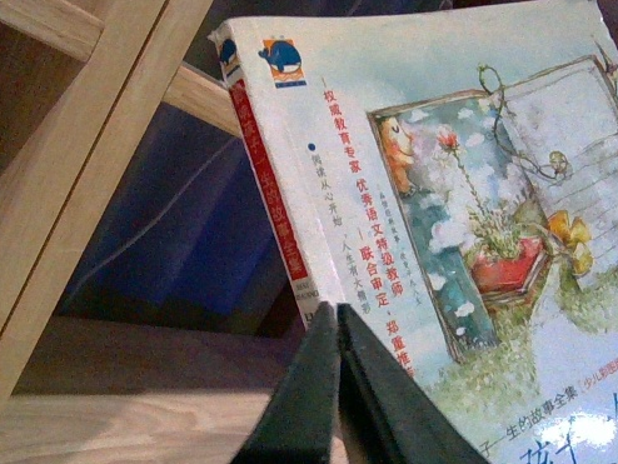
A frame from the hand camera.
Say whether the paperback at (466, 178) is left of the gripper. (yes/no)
no
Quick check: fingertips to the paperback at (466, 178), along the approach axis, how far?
around 0.051 m
